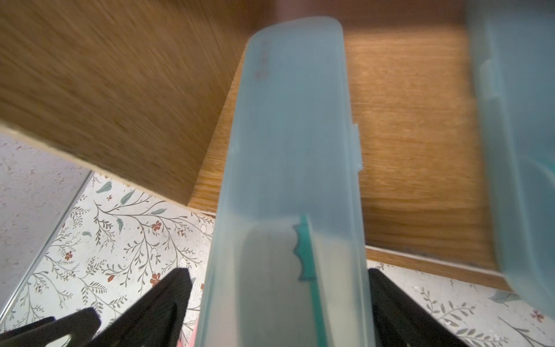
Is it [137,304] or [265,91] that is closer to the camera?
[137,304]

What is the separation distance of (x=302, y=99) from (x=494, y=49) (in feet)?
0.376

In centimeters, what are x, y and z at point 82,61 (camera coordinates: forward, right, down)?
(7.1, -7.0, -3.8)

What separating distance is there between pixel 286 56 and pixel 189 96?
0.235 ft

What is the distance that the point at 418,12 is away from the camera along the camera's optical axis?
15.7 centimetres

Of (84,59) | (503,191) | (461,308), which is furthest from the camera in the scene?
(461,308)

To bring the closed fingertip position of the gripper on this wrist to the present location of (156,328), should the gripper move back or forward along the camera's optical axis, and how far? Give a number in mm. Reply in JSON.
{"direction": "back", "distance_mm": 19}

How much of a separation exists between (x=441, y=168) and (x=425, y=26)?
113 mm

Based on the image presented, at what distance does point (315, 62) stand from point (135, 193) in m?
0.387

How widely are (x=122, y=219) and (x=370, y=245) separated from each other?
1.333ft

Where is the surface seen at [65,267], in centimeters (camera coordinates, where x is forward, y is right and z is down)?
(33.1, -35.8, 15.3)

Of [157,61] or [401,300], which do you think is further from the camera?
[157,61]

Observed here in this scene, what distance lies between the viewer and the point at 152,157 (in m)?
0.102

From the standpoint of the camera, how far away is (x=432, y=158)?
0.368 feet

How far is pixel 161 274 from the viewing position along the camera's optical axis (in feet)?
0.969

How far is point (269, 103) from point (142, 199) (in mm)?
343

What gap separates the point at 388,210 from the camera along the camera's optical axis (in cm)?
10.6

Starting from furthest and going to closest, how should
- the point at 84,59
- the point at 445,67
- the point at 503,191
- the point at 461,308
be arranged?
1. the point at 461,308
2. the point at 445,67
3. the point at 503,191
4. the point at 84,59

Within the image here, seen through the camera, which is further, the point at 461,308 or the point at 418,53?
the point at 461,308

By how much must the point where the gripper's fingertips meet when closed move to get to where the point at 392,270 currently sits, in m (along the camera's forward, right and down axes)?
(0.147, 0.146, 0.064)

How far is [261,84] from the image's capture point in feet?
0.435

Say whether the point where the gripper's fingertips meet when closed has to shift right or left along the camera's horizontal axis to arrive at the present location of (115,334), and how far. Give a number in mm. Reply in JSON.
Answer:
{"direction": "left", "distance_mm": 50}

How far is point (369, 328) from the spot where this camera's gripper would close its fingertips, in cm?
4.2

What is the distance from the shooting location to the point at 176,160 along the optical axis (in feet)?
0.386

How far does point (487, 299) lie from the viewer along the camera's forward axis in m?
0.215

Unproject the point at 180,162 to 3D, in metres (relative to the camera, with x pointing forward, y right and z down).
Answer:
(0.120, -0.058, -0.005)

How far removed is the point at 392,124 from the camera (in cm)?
12.5
